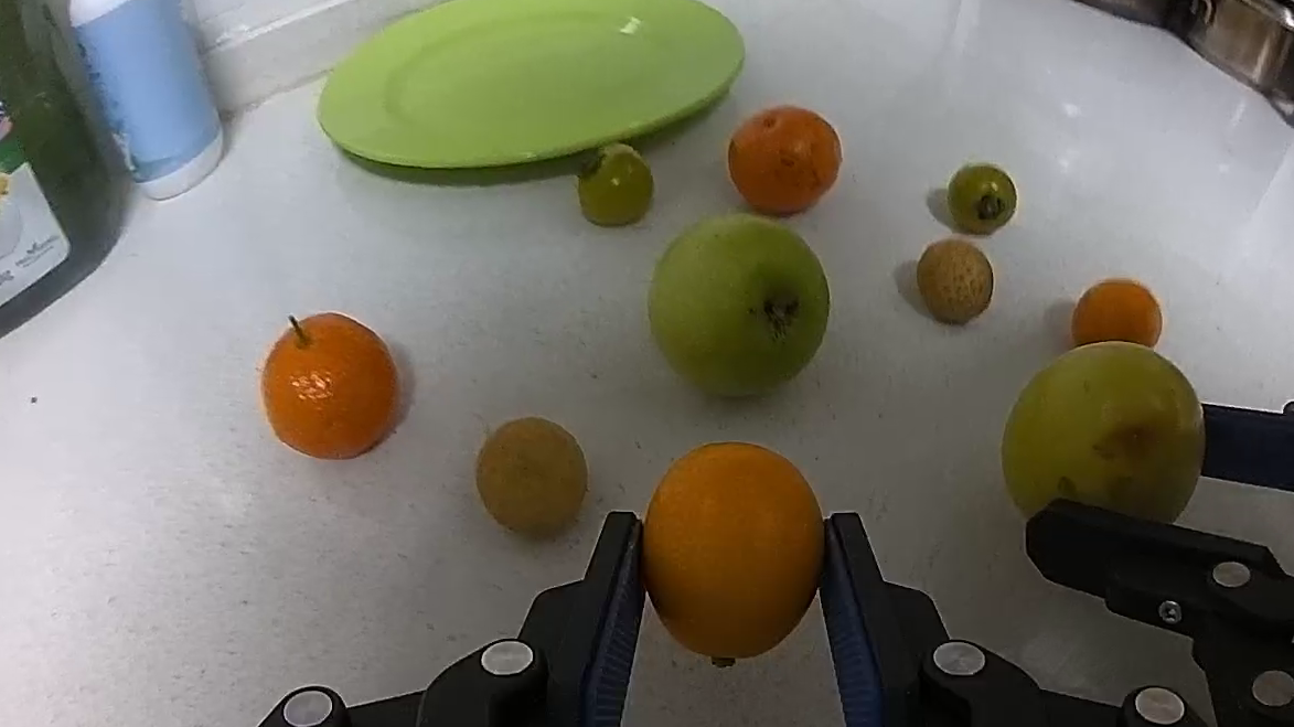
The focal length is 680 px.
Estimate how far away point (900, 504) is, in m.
0.176
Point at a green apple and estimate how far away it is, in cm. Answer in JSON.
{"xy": [740, 305], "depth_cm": 16.7}
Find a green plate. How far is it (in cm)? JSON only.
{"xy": [531, 75], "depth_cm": 31.9}
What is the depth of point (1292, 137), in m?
0.413
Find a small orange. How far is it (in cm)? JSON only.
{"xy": [1118, 312], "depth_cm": 19.7}
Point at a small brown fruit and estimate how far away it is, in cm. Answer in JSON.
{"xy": [531, 474], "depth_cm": 15.0}
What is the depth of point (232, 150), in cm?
28.3
